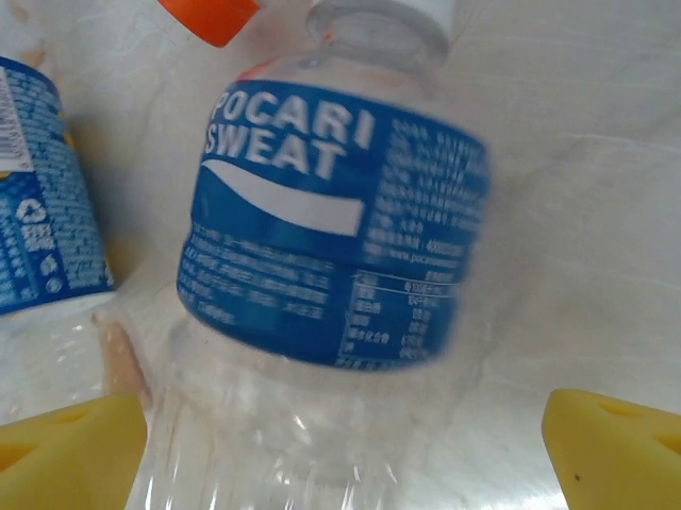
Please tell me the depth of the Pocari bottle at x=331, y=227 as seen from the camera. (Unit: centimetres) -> 6.9 centimetres
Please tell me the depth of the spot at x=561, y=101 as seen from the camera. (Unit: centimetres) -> 11.2 centimetres
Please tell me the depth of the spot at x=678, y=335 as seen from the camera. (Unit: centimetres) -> 10.8 centimetres
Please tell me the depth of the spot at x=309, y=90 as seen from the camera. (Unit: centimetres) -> 7.1 centimetres
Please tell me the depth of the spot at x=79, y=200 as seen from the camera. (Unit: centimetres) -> 13.7 centimetres
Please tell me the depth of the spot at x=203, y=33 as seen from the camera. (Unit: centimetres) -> 11.4 centimetres
